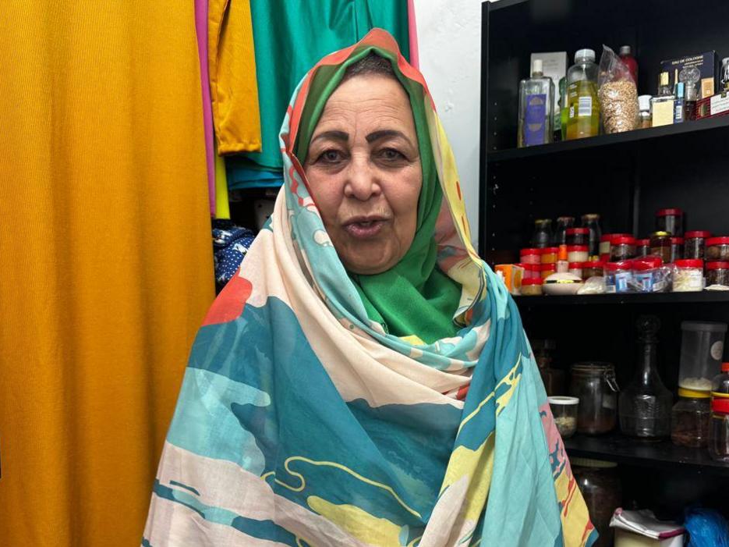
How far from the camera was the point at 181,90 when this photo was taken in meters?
1.27

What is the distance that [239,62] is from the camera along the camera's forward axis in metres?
1.33

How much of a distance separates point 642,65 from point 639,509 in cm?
122

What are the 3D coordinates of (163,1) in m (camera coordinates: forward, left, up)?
(1.25, 0.40, 0.54)

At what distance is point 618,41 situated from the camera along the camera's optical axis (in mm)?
1725

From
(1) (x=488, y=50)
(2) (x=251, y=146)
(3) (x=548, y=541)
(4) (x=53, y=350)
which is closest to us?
(3) (x=548, y=541)

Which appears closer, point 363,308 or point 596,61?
point 363,308

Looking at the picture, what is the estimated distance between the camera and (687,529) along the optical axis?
137cm

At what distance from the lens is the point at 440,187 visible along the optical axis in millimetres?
1050

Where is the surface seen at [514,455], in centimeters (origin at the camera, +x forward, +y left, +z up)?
(87, -21, -26)

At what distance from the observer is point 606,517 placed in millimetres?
1506

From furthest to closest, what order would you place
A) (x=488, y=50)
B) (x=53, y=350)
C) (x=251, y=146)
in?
(x=488, y=50) > (x=251, y=146) > (x=53, y=350)

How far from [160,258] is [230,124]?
0.31m

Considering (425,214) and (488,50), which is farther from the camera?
(488,50)

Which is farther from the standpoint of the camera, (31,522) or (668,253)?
(668,253)

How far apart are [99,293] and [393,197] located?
1.92 ft

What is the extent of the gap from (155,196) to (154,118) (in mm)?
153

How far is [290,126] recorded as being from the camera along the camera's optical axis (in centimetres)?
98

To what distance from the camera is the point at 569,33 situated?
1.67 metres

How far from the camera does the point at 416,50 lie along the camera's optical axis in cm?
153

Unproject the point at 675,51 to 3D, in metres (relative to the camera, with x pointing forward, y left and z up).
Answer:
(1.67, -0.86, 0.61)

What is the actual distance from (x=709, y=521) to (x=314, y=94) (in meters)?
1.26

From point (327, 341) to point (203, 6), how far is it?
0.85 metres
